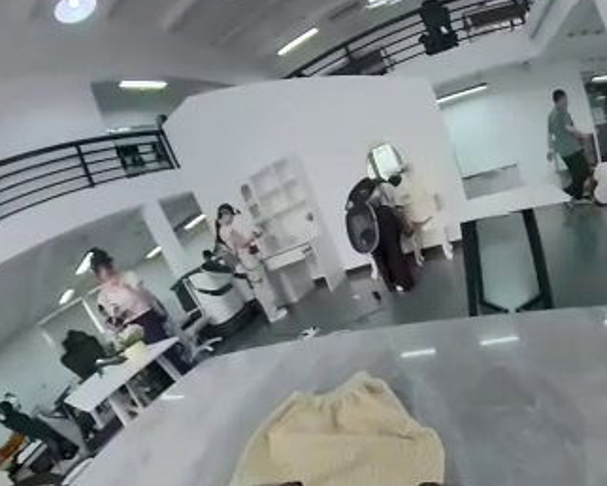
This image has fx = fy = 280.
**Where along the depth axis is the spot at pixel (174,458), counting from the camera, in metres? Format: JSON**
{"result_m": 0.379}

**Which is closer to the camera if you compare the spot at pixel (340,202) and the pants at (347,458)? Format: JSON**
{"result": "pants at (347,458)"}

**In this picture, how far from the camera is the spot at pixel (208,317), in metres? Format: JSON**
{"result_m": 3.741}

